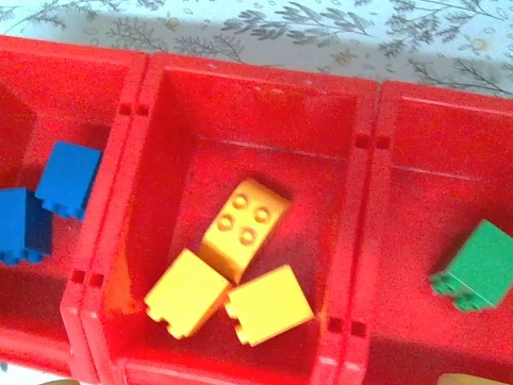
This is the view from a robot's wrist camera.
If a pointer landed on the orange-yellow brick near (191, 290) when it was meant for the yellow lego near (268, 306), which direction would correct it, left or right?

right

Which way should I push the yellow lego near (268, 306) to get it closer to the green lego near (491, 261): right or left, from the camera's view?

right

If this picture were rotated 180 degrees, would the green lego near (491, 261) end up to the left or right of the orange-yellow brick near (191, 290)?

left

